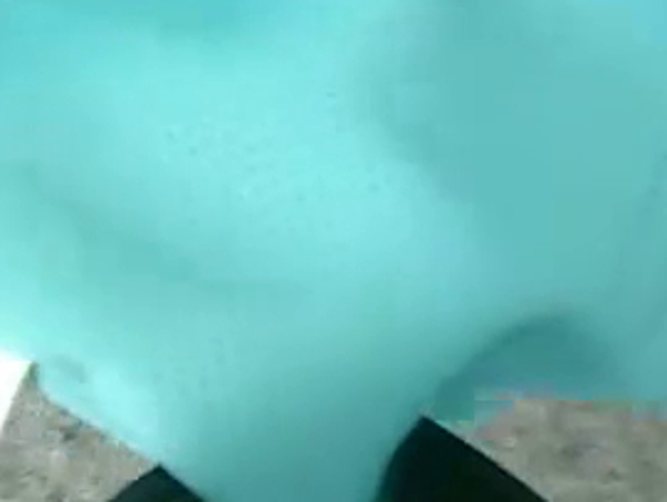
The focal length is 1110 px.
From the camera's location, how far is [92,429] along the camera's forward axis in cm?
16.5

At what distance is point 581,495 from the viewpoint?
0.513 feet

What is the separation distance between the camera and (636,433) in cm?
14.9

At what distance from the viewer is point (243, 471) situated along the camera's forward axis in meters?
0.12

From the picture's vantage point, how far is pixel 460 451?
12.1 centimetres

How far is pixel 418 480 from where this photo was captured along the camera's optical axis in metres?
0.12

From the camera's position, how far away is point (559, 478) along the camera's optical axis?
0.15 metres

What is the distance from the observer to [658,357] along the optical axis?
137 mm

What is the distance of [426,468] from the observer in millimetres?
120

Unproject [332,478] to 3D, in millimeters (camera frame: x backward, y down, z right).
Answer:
(-125, 25, 0)
